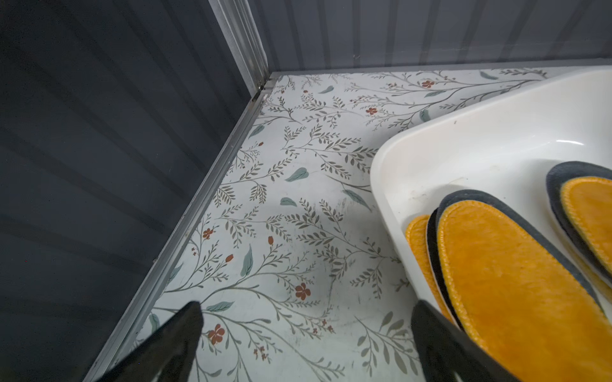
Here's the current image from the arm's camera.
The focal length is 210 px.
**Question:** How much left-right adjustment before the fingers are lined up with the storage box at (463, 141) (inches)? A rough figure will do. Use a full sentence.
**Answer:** The horizontal offset in the image from the tool tip to the storage box at (463, 141) is 6 inches to the right.

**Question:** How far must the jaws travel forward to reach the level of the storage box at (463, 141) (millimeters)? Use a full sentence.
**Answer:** Projected onto the approach axis, the distance from the fingertips to the storage box at (463, 141) comes to 140 millimeters.

